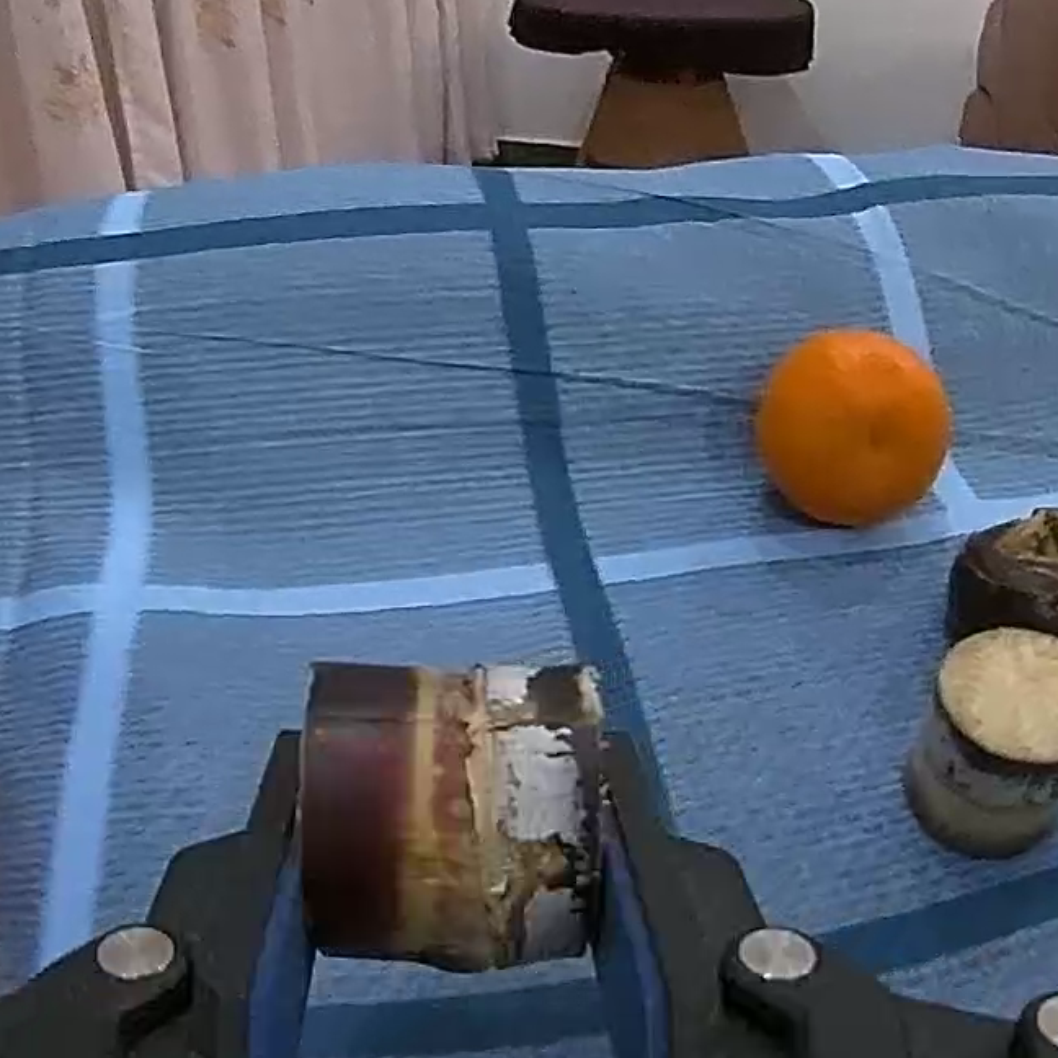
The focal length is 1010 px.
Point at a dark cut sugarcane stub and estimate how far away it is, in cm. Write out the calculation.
Position in the image: (446, 791)
Edge pixels: (301, 816), (598, 818)
Size in the image = sqrt((598 - 301)**2 + (818 - 816)**2) = 297 px
True size ~ 2.9 cm
Distance from the camera = focal length * true size / size in the image = 1010 * 2.9 / 297 = 9.9 cm
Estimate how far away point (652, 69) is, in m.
1.816
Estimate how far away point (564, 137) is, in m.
2.448
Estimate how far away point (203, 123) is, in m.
1.504
